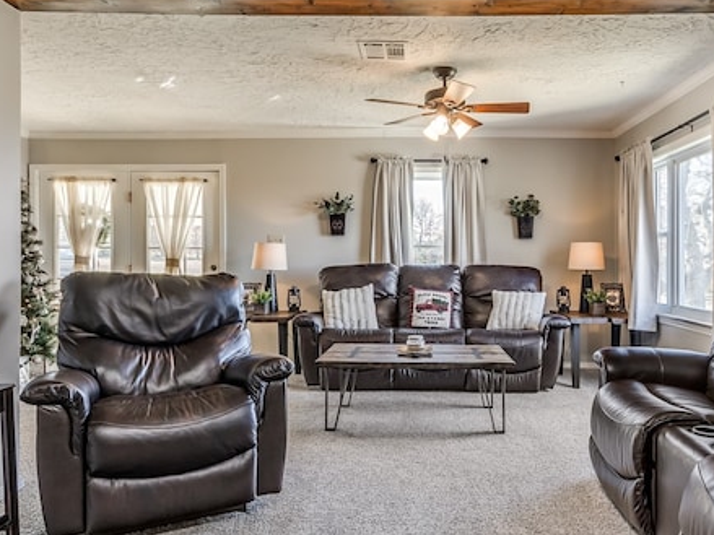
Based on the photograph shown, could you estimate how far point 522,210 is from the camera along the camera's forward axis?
20.0 feet

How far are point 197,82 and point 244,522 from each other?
11.2 feet

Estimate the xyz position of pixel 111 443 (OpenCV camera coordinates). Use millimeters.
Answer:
(-932, 675, 2394)

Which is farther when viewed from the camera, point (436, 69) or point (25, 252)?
point (25, 252)

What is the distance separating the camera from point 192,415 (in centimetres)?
253

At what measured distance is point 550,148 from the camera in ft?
20.3

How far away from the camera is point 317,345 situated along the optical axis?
5193 mm

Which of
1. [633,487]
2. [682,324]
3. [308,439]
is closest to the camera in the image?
[633,487]

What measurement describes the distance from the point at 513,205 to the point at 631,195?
3.98ft

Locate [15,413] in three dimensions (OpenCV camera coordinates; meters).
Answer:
(-1.51, 0.65, 2.82)

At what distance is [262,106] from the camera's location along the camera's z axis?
5473mm

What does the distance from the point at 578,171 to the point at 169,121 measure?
416 centimetres

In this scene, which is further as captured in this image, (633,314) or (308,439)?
(633,314)

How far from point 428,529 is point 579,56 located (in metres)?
3.17

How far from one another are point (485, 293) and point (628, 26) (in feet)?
9.09

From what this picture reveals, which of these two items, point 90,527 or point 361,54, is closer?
point 90,527

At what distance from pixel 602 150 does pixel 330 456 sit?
450 cm

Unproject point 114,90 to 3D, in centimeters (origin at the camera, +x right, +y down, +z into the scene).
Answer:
(-192, -142, 505)

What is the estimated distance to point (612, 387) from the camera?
2.63 m

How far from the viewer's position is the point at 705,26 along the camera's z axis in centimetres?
340

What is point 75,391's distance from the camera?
7.97 ft

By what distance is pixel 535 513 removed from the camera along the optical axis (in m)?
2.54

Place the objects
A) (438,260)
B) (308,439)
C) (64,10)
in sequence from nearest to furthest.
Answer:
(64,10), (308,439), (438,260)
